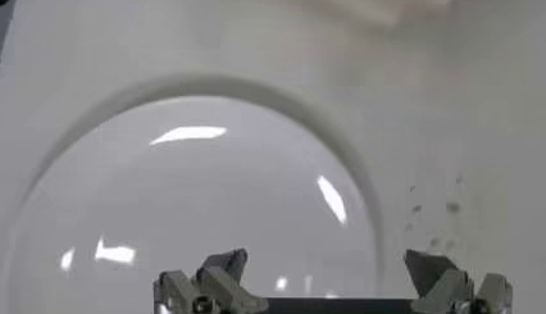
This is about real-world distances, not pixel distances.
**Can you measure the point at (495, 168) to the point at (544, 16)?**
approximately 18.2 cm

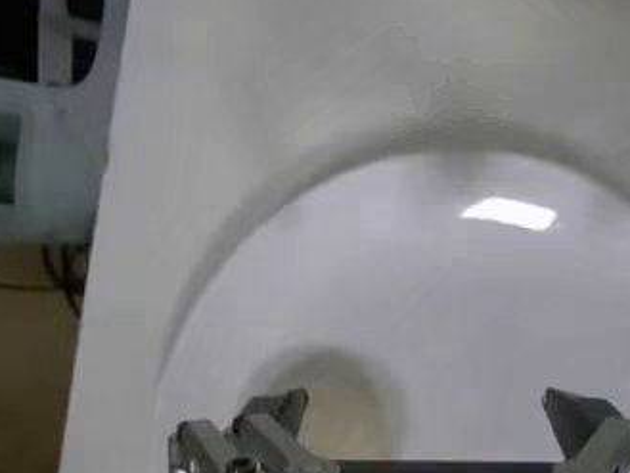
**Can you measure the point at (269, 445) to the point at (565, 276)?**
approximately 22.3 cm

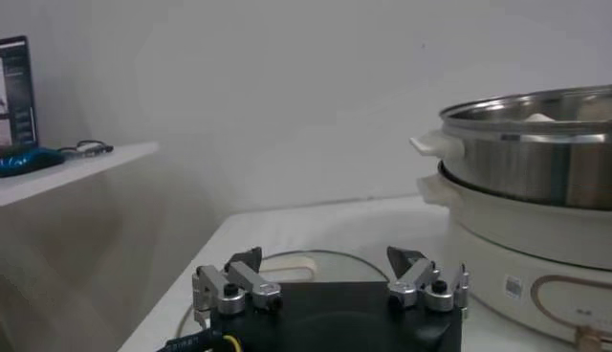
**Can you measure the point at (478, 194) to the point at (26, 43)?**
approximately 88.7 cm

